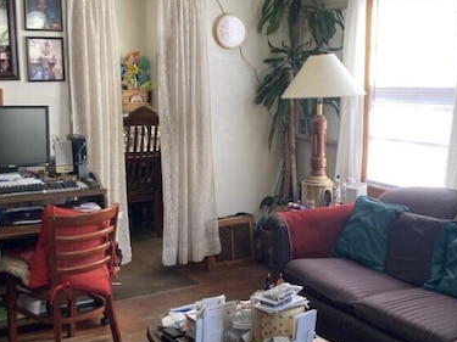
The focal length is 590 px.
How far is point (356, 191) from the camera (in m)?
3.78
